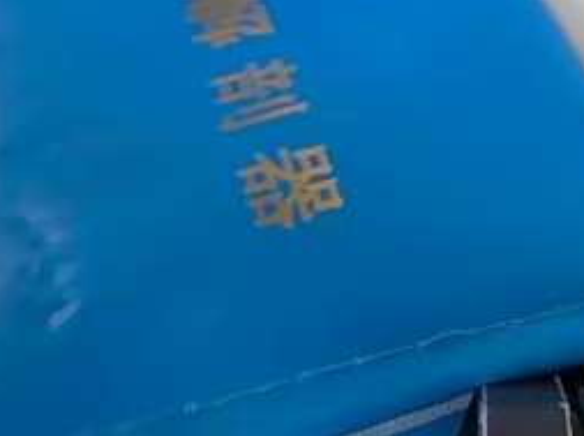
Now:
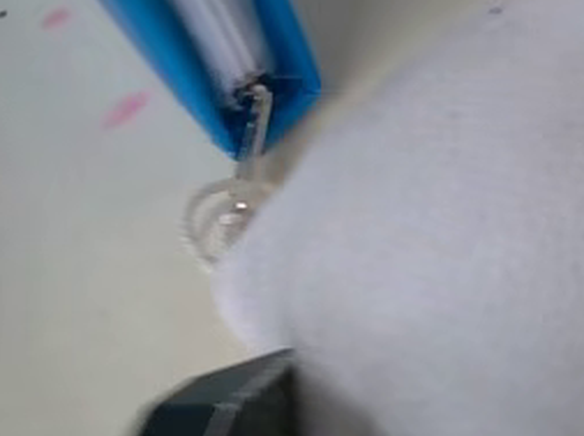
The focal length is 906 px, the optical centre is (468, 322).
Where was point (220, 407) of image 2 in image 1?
on the gripper
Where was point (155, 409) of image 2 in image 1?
on the gripper
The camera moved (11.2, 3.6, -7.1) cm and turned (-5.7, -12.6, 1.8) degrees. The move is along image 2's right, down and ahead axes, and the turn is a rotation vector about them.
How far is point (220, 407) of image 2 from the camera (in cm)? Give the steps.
Match in image 1: it moves with the camera, so can't triangulate
Depth ≈ 7.5 cm
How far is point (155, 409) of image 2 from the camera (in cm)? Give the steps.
Match in image 1: it moves with the camera, so can't triangulate
Depth ≈ 7.6 cm
